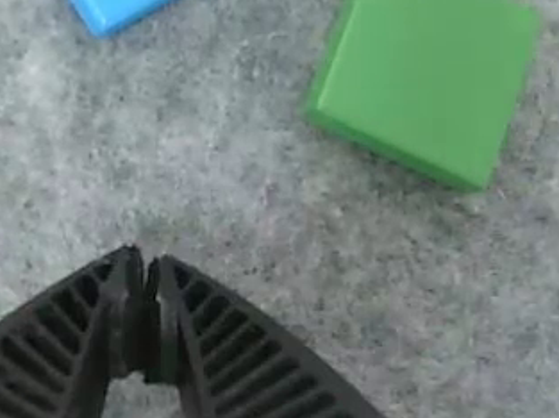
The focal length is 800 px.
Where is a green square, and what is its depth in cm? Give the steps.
Location: (422, 75)
Edge pixels: (335, 30), (517, 97)
Apparent span = √((517 − 335)² + (97 − 30)²) = 194 px
Physical span ≈ 3.6 cm
Distance = focal length × physical span / apparent span = 800 × 3.6 / 194 = 14.8 cm
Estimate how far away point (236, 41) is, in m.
0.147
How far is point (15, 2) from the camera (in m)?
0.139
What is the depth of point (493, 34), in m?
0.146
